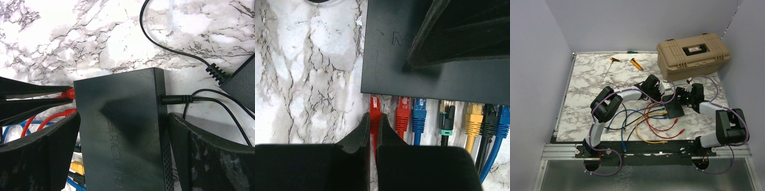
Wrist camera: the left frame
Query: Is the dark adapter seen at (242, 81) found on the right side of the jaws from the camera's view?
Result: yep
